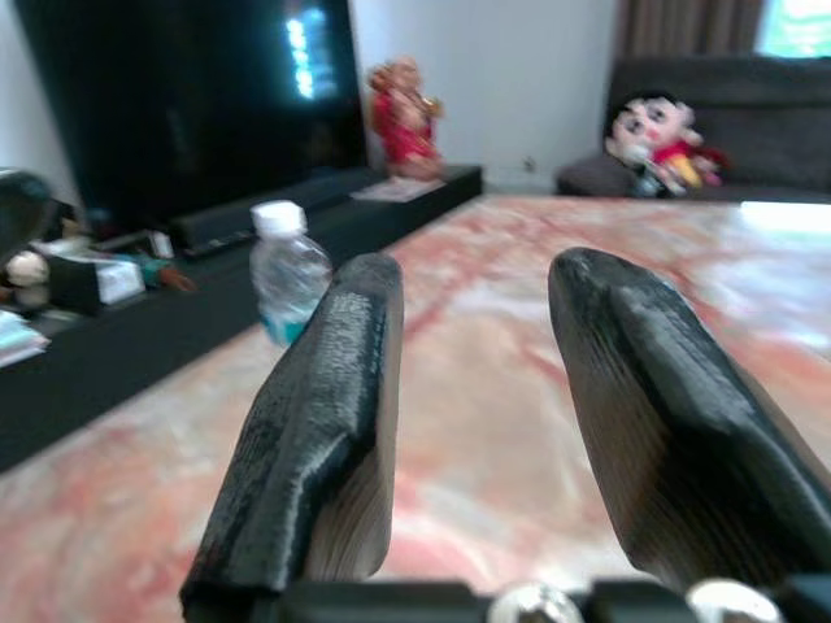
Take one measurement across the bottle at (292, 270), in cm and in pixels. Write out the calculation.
True size: about 5.6 cm
Edge pixels: (253, 280), (330, 261)
Size in the image = sqrt((330 - 253)^2 + (280 - 261)^2) = 79 px
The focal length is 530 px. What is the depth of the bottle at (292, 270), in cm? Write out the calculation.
Distance from the camera = focal length * true size / size in the image = 530 * 5.6 / 79 = 37.6 cm
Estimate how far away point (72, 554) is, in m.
0.280
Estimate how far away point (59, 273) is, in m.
1.034
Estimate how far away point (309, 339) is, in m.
0.067
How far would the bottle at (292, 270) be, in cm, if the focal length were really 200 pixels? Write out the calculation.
Distance from the camera = focal length * true size / size in the image = 200 * 5.6 / 79 = 14.2 cm
